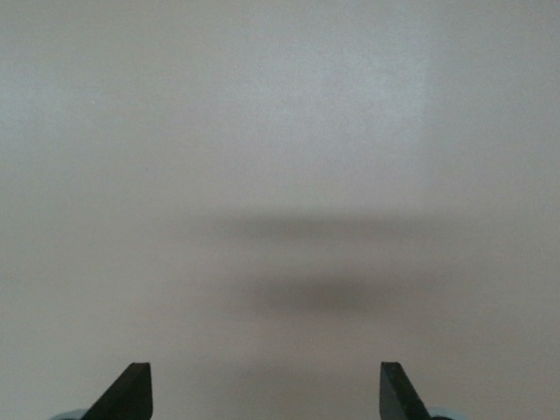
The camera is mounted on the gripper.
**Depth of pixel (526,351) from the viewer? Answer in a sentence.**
That's 43.5 cm.

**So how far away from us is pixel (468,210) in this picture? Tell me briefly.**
Depth: 42.3 cm.

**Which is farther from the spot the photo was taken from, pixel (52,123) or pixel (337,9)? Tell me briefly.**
Pixel (52,123), by depth.

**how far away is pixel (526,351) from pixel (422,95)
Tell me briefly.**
Close to 31.7 cm.

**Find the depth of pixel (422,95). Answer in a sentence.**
That's 41.3 cm.

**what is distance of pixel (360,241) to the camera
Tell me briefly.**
44.5 cm or so.

